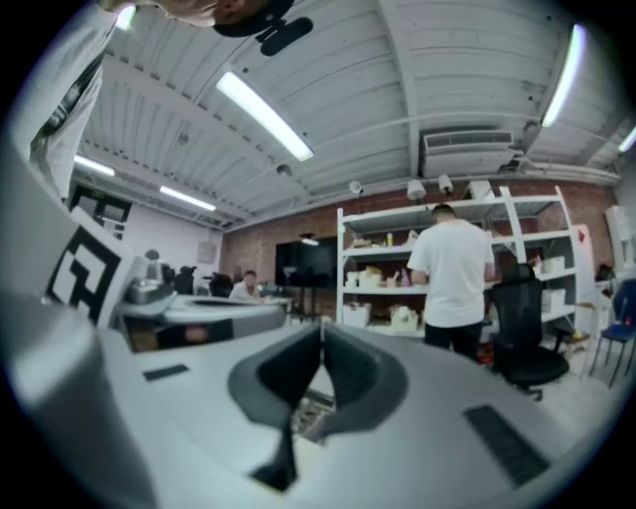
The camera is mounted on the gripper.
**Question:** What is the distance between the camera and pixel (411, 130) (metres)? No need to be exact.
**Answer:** Close to 1.30 m.

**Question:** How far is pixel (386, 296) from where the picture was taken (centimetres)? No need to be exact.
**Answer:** Approximately 194 cm.

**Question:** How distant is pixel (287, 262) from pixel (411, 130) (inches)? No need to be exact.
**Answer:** That's roughly 99 in.

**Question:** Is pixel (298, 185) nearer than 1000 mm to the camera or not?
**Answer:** no

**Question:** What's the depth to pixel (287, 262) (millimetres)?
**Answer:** Around 2413 mm.

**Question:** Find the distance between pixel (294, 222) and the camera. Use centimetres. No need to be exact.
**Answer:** 319 cm from the camera.

